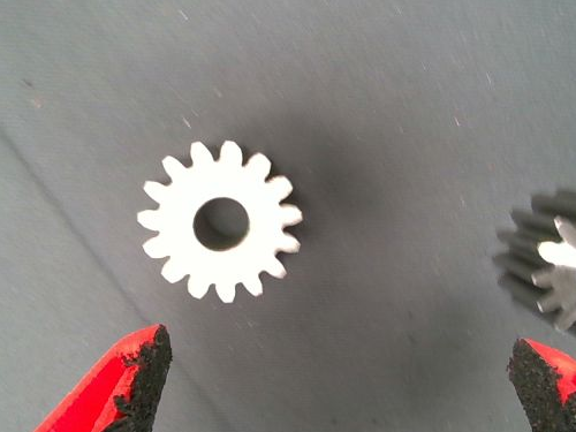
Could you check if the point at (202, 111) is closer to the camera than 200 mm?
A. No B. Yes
B.

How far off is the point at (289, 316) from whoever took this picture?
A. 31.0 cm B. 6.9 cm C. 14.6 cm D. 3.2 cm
C.

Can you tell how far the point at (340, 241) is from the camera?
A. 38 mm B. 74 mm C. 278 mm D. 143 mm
D.

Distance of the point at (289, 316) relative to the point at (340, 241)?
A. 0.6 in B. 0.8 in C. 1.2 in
C.

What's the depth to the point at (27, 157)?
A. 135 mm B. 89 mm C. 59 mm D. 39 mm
A.

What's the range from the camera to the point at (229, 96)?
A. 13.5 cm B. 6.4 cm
A.

